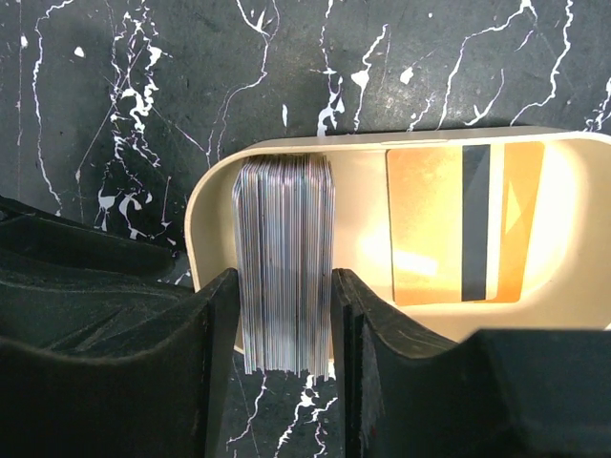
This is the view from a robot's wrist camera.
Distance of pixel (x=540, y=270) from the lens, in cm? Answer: It's roughly 19.4 centimetres from the lens.
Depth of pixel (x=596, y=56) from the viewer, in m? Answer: Looks like 0.164 metres.
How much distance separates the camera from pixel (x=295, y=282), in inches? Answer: Somewhere near 5.7 inches.
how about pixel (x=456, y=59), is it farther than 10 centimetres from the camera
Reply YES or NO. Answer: YES
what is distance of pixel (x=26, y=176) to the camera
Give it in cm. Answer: 20.1 centimetres or so.
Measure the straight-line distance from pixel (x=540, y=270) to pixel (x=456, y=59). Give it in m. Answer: Looks like 0.115 metres.
